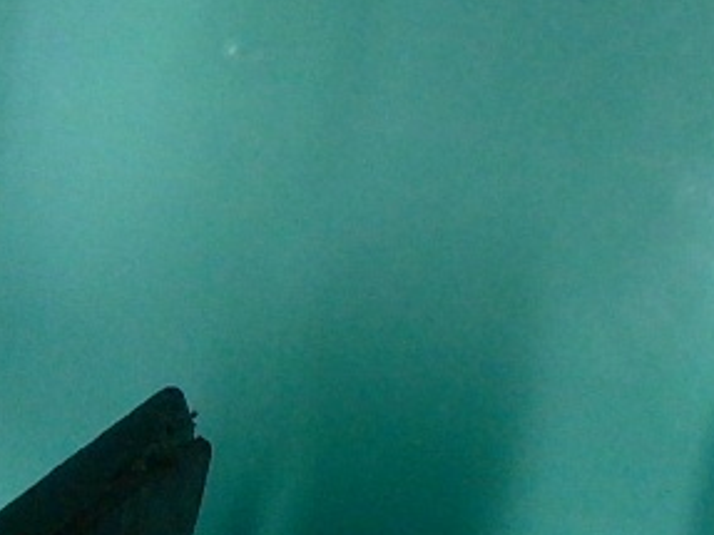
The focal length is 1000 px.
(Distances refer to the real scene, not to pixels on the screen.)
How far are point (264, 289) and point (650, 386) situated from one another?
0.09 m

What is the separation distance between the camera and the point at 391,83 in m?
0.22

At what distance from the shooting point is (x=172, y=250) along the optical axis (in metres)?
0.23

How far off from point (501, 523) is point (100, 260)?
105mm

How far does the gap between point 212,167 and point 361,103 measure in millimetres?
36

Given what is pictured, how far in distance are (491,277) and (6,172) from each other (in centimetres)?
11.3

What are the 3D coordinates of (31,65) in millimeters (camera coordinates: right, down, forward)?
(-73, -46, 238)

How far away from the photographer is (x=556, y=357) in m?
0.21

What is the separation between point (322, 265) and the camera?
0.726ft

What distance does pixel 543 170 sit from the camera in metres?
0.21

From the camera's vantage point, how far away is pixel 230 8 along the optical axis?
0.23 meters

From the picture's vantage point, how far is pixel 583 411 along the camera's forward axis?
20.8 centimetres

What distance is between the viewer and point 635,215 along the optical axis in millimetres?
206

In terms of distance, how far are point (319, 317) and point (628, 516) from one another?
0.08 metres

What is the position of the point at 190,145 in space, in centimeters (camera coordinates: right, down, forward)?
(-3.6, -2.7, 22.9)

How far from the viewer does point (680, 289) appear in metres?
0.20

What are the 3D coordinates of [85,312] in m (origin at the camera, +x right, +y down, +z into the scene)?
(-0.059, 0.009, 0.234)

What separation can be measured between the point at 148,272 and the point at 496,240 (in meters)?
0.08
